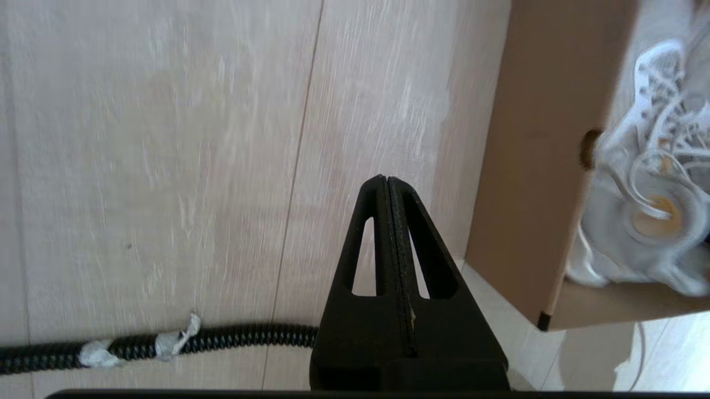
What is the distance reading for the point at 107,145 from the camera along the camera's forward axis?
0.904 ft

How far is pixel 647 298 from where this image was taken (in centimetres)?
32.9

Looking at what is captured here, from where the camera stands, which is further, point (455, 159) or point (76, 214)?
point (455, 159)

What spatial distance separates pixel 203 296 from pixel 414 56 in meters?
0.292

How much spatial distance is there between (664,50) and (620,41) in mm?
118

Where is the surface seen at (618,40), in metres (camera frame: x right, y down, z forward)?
(0.171, -0.105, 0.230)

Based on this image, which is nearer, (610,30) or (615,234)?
(610,30)

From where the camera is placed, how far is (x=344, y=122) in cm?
31.8

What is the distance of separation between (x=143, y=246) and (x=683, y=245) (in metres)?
0.463

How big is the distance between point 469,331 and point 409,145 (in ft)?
0.920

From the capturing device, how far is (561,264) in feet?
0.906

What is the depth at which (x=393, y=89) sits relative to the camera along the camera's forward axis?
1.046 ft

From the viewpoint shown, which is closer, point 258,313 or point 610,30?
point 610,30

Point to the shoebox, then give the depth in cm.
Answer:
[544,167], 29.1 cm

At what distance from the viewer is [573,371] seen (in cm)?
52.5

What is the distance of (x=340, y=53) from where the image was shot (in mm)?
297

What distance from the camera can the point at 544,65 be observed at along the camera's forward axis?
0.289 meters

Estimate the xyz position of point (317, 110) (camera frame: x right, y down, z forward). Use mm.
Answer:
(-32, -79, 308)
